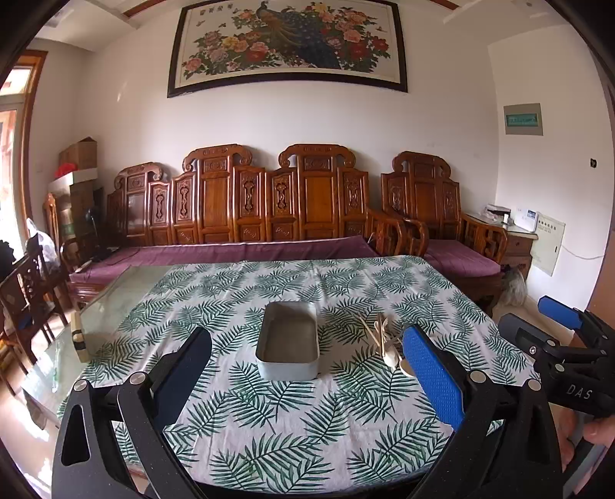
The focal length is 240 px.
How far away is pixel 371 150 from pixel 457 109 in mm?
959

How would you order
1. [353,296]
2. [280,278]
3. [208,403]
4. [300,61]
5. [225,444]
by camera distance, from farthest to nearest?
[300,61] > [280,278] > [353,296] > [208,403] > [225,444]

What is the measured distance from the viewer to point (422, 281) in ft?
2.56

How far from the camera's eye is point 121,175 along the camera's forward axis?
4.555 ft

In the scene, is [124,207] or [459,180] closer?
[124,207]

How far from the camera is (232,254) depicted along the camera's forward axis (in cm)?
132.8

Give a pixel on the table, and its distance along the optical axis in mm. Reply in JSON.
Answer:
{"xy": [269, 422], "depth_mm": 325}

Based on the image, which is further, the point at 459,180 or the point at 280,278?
the point at 459,180

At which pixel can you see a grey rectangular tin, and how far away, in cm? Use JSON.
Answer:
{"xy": [288, 341], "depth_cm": 52.1}

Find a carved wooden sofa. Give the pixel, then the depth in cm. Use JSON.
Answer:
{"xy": [246, 215], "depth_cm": 152.8}

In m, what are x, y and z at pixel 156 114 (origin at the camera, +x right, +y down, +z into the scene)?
(-1.163, -1.133, 1.282)

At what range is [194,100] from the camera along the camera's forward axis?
128.6 cm

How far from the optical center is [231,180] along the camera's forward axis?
1481mm

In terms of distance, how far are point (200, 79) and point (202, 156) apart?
63.4cm

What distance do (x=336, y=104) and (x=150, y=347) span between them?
1.71m

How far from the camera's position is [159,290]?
711 mm

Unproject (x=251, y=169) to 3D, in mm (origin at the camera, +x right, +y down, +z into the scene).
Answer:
(-377, -617, 1480)

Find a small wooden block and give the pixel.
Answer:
(79, 334)

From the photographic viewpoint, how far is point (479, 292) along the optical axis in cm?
112.9

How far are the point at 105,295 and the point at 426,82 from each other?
241.6cm

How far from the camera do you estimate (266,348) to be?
49.6 cm
